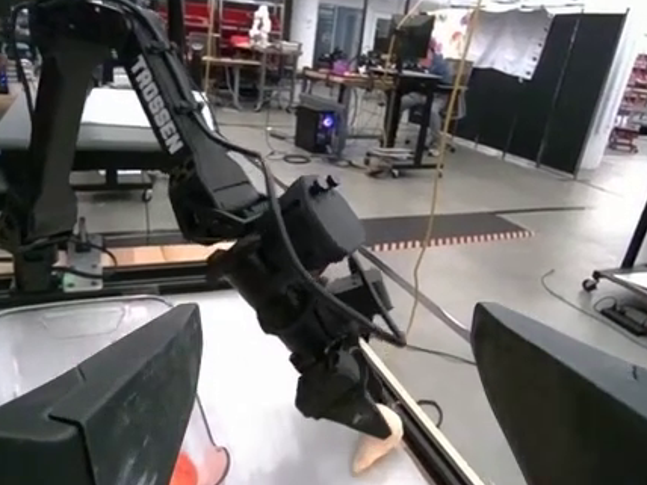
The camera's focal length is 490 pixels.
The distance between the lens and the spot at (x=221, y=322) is 696 mm.
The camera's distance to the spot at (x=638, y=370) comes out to 77 mm.
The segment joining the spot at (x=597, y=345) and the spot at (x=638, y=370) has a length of 3001 mm.
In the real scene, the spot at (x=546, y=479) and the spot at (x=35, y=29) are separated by 568 mm, point to point.
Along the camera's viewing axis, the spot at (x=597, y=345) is 2686 mm out.
